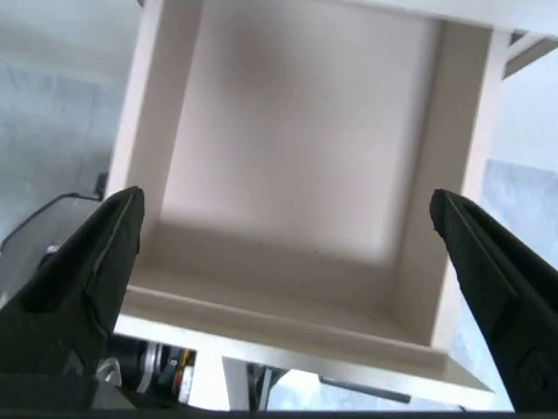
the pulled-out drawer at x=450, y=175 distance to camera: 15.6 in.
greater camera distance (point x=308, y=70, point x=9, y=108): Point x=9, y=108.
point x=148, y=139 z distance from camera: 16.6 in.
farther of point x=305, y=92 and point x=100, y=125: Point x=100, y=125.
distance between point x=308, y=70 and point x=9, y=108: 29.5 in.
